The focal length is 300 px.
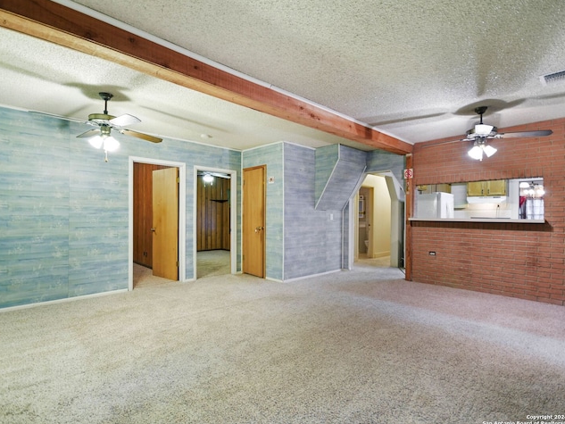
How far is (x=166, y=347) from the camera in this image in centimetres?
275

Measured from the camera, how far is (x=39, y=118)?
3.98 metres

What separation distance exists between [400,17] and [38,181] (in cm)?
452

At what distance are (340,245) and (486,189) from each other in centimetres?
350

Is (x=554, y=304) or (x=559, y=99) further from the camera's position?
(x=554, y=304)

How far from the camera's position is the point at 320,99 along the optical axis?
342 centimetres

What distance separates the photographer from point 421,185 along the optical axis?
548 centimetres

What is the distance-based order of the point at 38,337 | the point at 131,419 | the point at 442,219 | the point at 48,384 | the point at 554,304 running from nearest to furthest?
the point at 131,419
the point at 48,384
the point at 38,337
the point at 554,304
the point at 442,219

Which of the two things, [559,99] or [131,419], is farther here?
[559,99]

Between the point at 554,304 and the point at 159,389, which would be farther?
the point at 554,304

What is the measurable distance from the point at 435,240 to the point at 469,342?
2690 millimetres

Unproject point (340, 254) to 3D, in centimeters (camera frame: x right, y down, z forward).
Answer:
(126, 93, 659)

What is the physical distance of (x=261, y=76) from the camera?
2.84m

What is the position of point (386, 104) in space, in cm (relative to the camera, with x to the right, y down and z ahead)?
(121, -125, 355)

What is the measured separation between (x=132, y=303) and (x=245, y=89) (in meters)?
3.16

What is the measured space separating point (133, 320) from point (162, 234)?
242cm

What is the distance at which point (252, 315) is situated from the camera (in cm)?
361

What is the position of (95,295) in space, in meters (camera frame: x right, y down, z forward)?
(-2.71, 1.21, 4.41)

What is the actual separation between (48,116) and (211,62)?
9.58 ft

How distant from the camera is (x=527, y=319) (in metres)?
3.55

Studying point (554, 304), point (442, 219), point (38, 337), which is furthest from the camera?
point (442, 219)

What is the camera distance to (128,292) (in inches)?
183

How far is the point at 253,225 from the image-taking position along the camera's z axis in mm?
5950
